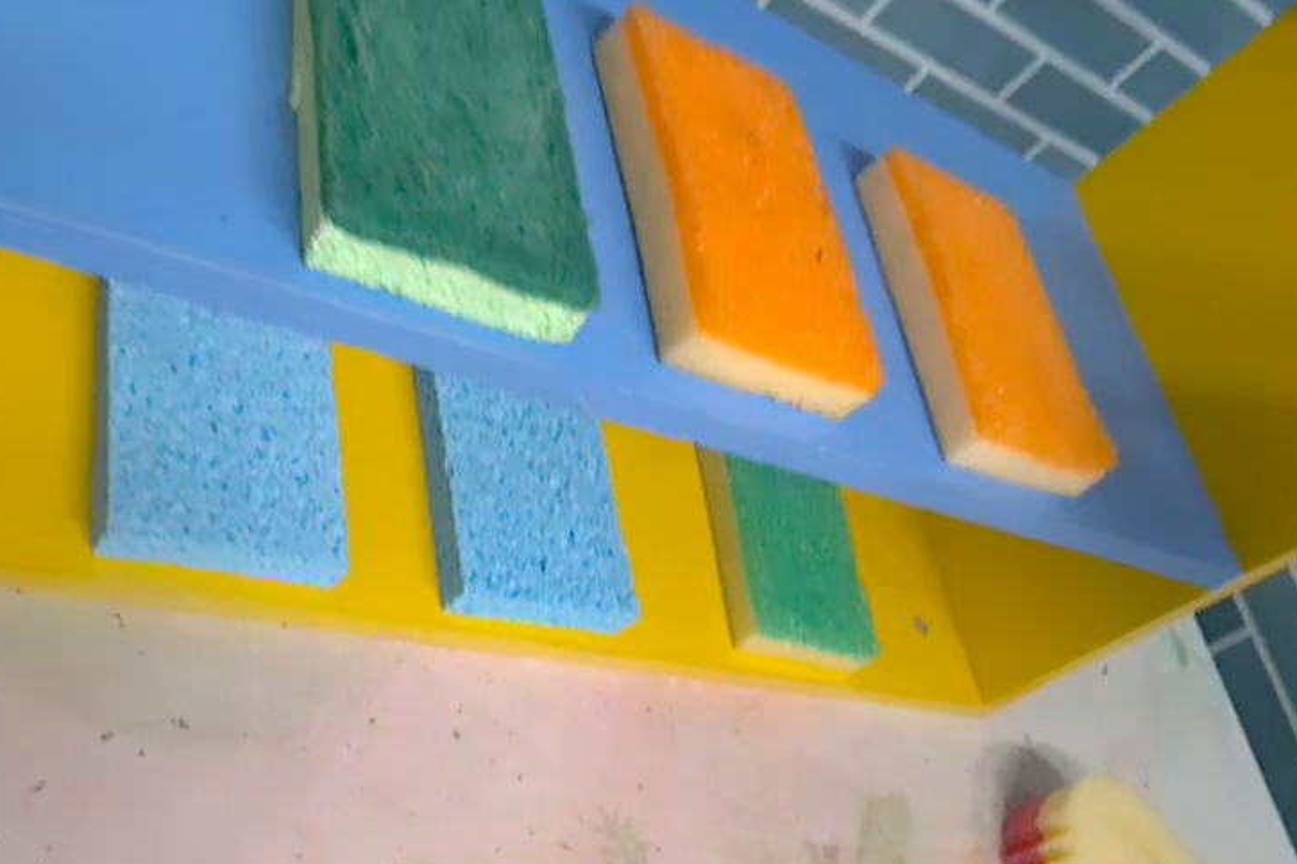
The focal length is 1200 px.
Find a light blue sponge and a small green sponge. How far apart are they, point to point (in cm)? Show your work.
Light blue sponge: at (224, 478), depth ≈ 36.9 cm
Small green sponge: at (771, 516), depth ≈ 51.7 cm
Offset across the image ≈ 19.1 cm
Depth offset = 51.7 − 36.9 = 14.8 cm
Distance = √(offset across the image² + depth offset²) = √(19.1² + 14.8²) = 24.2 cm
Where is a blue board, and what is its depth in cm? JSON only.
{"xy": [92, 136], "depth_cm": 24.6}
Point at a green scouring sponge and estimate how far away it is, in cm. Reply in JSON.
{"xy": [426, 92], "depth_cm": 28.7}
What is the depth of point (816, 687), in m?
0.53
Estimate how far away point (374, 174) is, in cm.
26.3
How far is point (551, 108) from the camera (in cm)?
31.6
